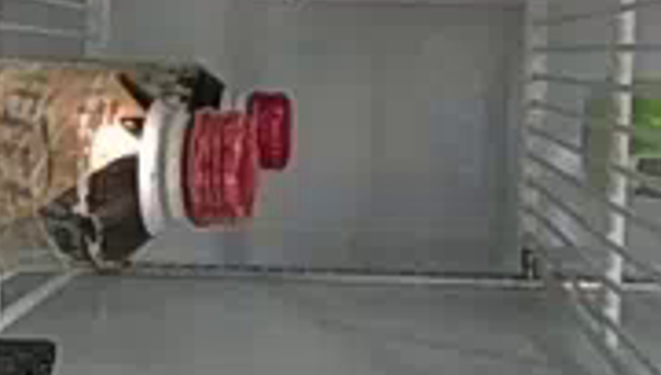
Q: Check whether the distance from the camera to the spot at (x=222, y=284) is below 800 mm. Yes or no?
A: Yes
Q: how far is the spot at (x=222, y=284) from the spot at (x=233, y=321) in real life
A: ~70 mm
Q: How distant is the spot at (x=552, y=119) from the spot at (x=211, y=152)?
A: ~300 mm
Q: Give the depth of the spot at (x=211, y=152) relative to the camera.
A: ~251 mm
Q: What depth does the camera see the spot at (x=233, y=321) at?
A: ~432 mm
Q: In the actual world, the spot at (x=537, y=86) is how far from the spot at (x=299, y=49)?
A: ~158 mm
